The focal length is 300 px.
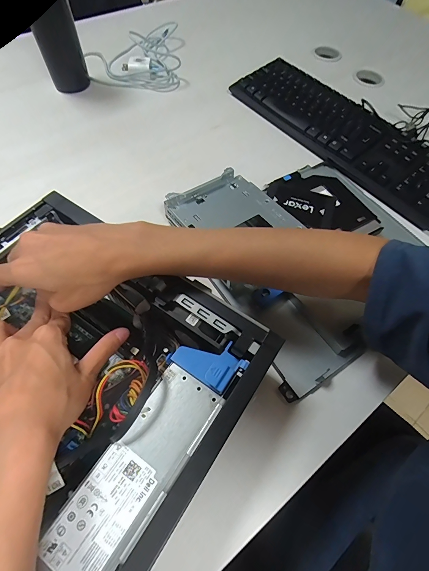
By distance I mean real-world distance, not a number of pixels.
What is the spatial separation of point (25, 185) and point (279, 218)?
391 millimetres

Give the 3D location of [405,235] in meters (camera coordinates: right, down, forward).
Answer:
(0.282, -0.074, 0.440)

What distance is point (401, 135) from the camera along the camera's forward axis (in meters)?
0.502

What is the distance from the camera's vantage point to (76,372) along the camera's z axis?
0.237 meters

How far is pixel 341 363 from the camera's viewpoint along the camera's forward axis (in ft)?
1.113

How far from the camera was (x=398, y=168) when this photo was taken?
46.7 centimetres

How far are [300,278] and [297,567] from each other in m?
0.432

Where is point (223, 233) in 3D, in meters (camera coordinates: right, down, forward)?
(0.007, -0.045, 0.259)

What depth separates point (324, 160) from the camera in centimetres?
50.9

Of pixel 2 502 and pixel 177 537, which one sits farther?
pixel 177 537

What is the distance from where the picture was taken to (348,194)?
1.470ft

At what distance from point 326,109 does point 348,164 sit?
13.7 centimetres

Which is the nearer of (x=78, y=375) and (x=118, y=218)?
(x=78, y=375)

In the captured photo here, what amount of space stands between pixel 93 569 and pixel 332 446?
226 millimetres

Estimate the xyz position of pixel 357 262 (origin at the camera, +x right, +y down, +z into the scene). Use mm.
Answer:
(119, -19, 248)

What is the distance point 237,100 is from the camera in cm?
58.9

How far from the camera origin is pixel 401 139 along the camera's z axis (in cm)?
49.5

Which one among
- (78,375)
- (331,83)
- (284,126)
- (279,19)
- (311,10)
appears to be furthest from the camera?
(279,19)

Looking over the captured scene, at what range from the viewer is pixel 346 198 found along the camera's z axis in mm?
444

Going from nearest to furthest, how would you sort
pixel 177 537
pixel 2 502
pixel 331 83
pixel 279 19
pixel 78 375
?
pixel 2 502 → pixel 78 375 → pixel 177 537 → pixel 331 83 → pixel 279 19

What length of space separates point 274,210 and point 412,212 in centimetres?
22.1

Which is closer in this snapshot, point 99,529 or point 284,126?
point 99,529

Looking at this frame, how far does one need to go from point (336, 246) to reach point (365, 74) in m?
0.675
